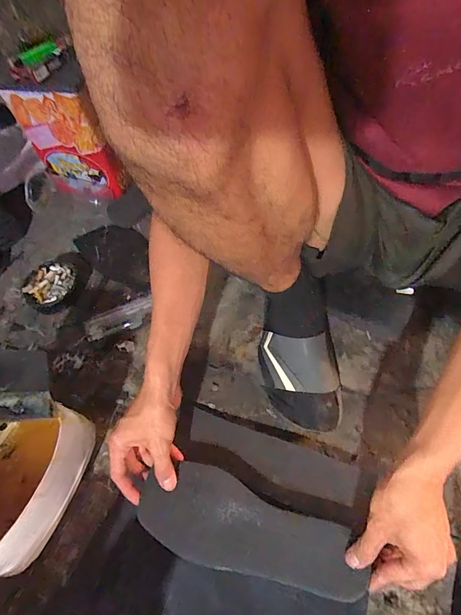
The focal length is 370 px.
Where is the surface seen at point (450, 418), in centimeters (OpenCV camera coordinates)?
(19.7, 10.0, 33.0)

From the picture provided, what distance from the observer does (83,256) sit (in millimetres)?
724

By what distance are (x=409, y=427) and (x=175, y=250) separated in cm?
37.9

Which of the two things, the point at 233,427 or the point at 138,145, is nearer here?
the point at 138,145

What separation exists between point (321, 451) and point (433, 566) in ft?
0.572

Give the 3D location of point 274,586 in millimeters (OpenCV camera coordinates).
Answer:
(48, 301, 399)

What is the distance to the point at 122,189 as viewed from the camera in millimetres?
781

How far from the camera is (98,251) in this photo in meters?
0.731

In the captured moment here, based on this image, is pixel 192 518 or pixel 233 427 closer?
pixel 192 518

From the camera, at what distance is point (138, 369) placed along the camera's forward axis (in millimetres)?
578

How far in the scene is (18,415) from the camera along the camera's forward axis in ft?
1.336

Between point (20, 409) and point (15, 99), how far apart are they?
23.06 inches

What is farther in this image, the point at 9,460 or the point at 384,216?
the point at 9,460

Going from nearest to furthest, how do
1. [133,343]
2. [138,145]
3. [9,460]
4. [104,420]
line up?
[138,145] → [9,460] → [104,420] → [133,343]

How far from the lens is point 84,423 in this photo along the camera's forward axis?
0.480 m

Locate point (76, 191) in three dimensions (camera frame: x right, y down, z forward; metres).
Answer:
(-0.352, -0.266, 0.844)

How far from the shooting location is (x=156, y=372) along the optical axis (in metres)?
0.429

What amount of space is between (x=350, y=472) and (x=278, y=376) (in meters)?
0.148

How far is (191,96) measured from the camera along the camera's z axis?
0.503ft

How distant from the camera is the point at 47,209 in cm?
81.7

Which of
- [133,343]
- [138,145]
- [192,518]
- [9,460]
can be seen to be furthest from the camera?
[133,343]

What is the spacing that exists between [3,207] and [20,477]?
60.0 cm

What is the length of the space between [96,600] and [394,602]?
13.07 inches
